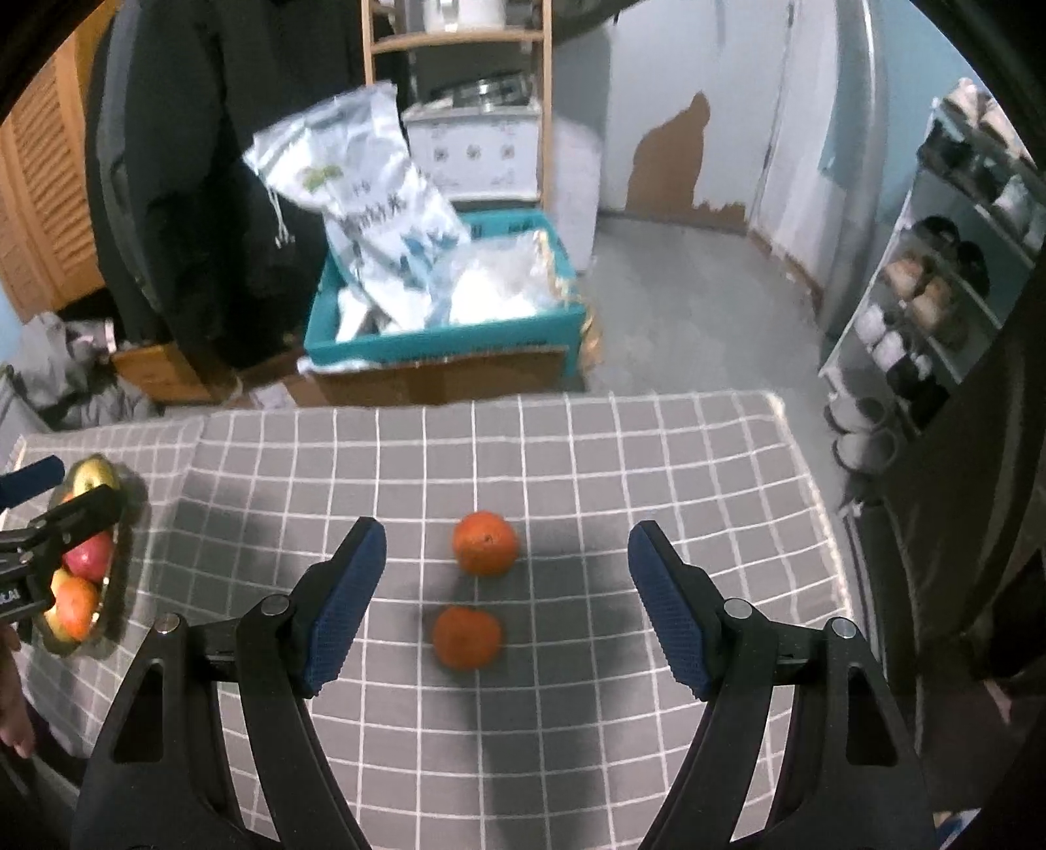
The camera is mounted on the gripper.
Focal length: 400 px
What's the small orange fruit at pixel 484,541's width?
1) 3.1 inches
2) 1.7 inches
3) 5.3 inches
2

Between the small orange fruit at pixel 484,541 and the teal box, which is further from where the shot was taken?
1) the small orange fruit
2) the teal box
2

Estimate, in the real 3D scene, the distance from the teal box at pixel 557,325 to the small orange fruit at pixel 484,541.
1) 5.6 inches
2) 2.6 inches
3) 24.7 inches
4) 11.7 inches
4

